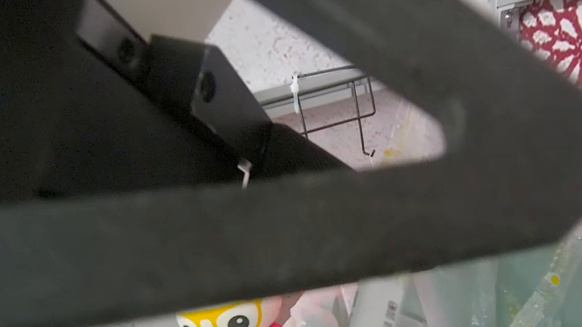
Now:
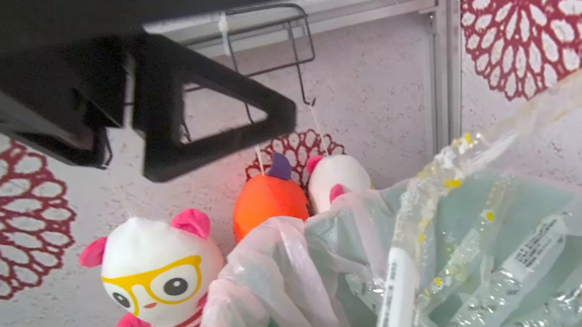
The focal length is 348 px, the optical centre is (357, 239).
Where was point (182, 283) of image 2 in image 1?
[244, 320]
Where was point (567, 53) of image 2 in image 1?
out of view
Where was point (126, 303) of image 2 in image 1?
out of view
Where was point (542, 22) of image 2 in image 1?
out of view
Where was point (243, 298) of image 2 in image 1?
out of view
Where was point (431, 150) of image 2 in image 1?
hidden
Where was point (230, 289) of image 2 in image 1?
out of view
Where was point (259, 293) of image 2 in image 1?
out of view
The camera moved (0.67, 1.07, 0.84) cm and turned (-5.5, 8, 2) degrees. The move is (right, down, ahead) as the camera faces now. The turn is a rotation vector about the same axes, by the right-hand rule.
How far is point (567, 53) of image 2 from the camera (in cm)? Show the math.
Same point in image 1: out of view, so can't triangulate
Depth: about 35.3 cm
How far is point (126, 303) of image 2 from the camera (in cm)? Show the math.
Same point in image 1: out of view, so can't triangulate
Depth: about 36.2 cm
